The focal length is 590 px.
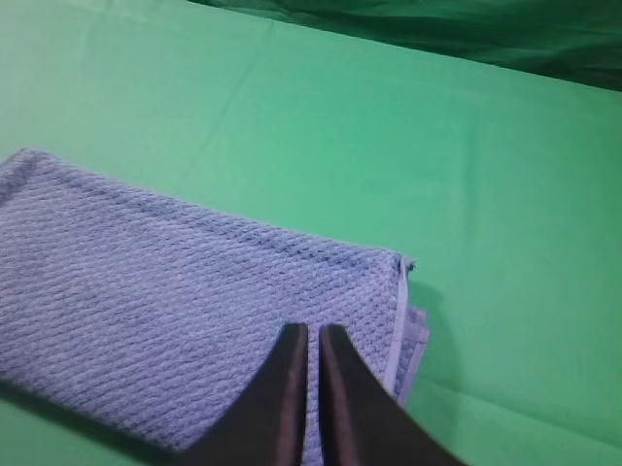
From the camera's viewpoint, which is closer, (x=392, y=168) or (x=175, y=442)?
(x=175, y=442)

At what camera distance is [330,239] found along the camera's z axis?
0.501m

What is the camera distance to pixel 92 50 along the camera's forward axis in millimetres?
672

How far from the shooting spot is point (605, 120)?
590 mm

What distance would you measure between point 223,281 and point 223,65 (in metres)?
0.286

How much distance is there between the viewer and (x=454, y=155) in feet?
1.874

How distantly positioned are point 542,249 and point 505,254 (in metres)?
0.032

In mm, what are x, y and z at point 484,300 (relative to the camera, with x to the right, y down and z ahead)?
(151, 41, 486)

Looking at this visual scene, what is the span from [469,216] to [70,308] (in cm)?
34.7

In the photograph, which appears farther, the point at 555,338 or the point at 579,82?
the point at 579,82

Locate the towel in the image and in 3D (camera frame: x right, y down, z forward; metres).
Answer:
[164,290], at (-0.109, 0.033, 0.474)

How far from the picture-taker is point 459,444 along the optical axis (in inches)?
16.72

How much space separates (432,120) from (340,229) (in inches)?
6.38

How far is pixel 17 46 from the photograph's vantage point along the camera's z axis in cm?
68.3

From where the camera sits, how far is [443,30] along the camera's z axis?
0.648m

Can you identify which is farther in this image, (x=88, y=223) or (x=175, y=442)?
(x=88, y=223)

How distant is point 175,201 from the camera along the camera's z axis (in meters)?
0.528

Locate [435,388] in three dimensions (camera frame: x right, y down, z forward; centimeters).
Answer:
(10.2, 10.5, 44.7)
